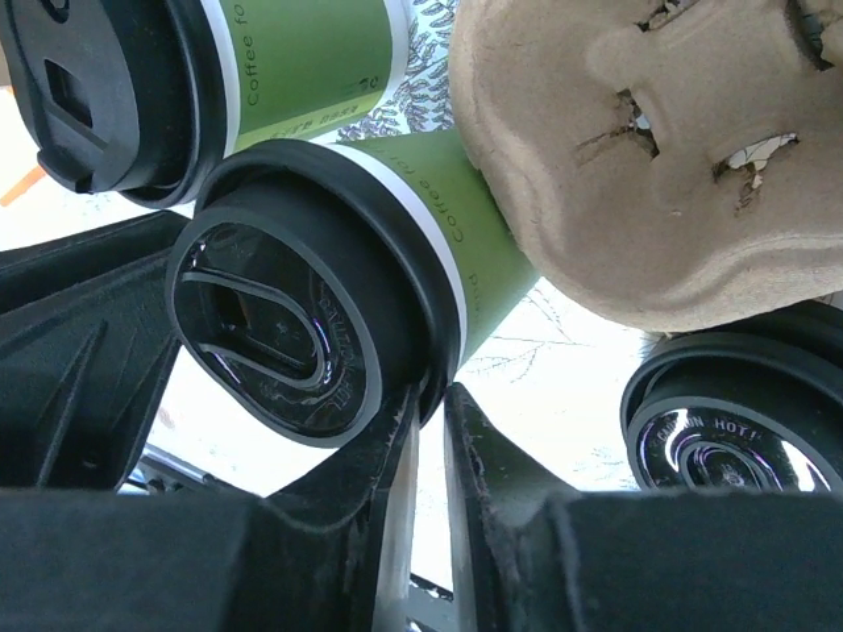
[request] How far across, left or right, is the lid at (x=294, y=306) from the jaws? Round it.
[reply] 3 cm to the left
